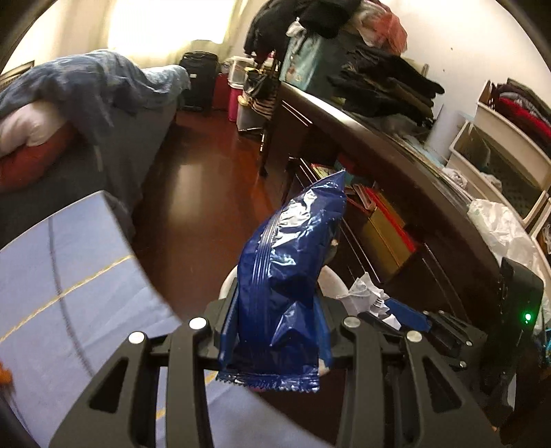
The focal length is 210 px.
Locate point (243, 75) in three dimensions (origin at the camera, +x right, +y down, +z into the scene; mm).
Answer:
(-322, -1526, 1700)

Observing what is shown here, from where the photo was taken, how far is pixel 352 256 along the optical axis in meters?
0.57

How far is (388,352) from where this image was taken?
6.0 cm

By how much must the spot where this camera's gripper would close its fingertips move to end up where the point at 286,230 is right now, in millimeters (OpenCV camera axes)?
(5, -34, -24)

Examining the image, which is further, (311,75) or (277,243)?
(311,75)

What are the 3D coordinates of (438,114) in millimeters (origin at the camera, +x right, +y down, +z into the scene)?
(522, -365, 452)

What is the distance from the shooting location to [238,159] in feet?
4.85

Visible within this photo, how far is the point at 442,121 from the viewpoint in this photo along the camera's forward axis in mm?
438

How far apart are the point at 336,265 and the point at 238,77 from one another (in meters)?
2.04

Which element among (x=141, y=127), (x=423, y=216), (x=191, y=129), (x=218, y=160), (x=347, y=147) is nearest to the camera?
(x=423, y=216)

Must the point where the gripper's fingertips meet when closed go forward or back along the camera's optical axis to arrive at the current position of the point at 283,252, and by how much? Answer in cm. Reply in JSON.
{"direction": "back", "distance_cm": 3.1}

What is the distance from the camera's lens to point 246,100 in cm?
161.5

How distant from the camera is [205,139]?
5.317 feet

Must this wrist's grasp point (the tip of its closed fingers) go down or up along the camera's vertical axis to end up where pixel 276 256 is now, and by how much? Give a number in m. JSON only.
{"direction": "up", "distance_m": 0.022}

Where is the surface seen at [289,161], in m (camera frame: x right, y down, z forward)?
(0.060, -0.298, 0.908)

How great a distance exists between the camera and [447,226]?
0.30m

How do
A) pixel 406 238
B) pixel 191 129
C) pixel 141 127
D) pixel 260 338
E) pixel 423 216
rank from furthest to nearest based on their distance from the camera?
1. pixel 191 129
2. pixel 141 127
3. pixel 406 238
4. pixel 423 216
5. pixel 260 338

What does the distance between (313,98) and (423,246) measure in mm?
679

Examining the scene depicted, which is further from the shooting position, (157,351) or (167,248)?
(167,248)

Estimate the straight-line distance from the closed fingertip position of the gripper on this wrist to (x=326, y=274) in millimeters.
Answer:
266

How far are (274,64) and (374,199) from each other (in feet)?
4.15

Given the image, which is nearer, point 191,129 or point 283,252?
point 283,252

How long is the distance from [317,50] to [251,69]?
106.5 cm

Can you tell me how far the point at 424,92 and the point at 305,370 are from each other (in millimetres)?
738

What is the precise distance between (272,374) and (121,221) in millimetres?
429

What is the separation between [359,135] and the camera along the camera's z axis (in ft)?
1.69

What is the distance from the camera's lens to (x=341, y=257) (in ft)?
2.02
